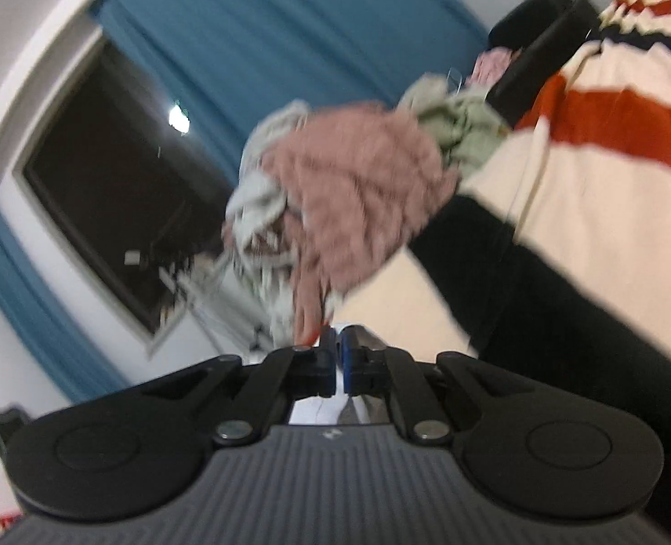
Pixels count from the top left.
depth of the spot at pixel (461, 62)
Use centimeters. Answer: about 124.0 cm
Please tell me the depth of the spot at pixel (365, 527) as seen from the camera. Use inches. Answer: about 1.5 in
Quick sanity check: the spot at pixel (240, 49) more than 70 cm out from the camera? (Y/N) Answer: Y
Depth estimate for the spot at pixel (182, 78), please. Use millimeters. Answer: about 1198 mm
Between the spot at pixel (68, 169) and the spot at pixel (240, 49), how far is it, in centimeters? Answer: about 119.0 cm
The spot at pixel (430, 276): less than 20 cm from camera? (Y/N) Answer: N
